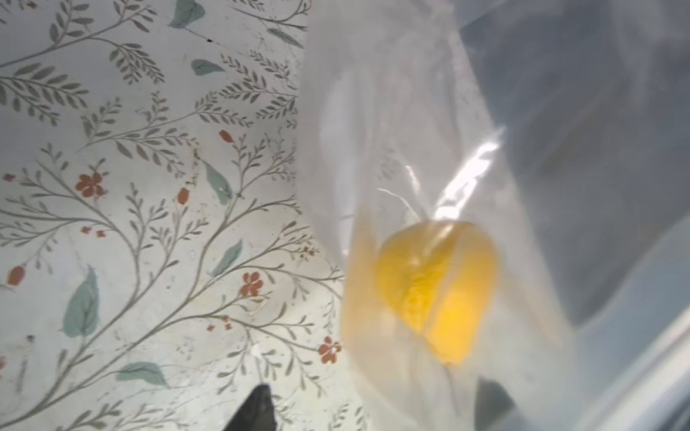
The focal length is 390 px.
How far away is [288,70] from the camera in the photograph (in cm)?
32.5

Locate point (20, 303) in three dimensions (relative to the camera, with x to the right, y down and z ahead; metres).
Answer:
(-0.151, 0.037, 0.201)

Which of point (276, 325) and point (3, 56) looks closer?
point (3, 56)

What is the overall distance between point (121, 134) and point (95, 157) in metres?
0.019

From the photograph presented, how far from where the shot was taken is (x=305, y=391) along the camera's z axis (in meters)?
0.283

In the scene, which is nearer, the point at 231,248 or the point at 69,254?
the point at 69,254

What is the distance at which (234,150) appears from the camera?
282mm

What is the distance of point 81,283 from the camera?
8.53 inches

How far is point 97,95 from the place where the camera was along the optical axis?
0.774ft

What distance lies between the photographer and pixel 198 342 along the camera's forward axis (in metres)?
0.246

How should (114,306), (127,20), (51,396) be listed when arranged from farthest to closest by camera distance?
(127,20), (114,306), (51,396)

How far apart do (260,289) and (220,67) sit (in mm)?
151

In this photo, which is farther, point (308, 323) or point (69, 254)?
point (308, 323)

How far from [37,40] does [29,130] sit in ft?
0.161

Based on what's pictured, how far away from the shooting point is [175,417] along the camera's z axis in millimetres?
232

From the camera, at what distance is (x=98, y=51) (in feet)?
0.786

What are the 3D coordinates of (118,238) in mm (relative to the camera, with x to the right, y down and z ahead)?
(-123, 10, 230)

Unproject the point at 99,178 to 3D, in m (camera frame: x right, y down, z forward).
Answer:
(-0.135, -0.021, 0.229)

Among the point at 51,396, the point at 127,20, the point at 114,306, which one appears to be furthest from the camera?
the point at 127,20

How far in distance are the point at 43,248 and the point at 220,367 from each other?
11.0cm

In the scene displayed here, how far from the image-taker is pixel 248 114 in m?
0.294

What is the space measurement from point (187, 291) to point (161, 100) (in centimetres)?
11.4

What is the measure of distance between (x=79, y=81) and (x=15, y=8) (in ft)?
0.145
